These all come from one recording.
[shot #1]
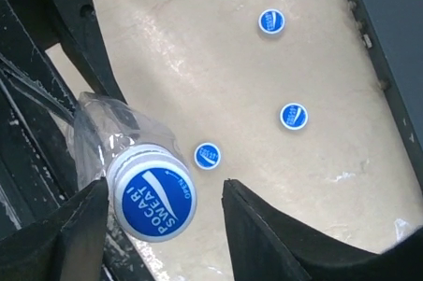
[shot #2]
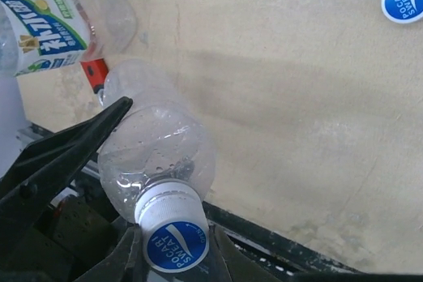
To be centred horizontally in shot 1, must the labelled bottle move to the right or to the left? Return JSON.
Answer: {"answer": "right"}
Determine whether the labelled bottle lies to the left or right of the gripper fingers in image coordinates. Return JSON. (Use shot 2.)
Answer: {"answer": "left"}
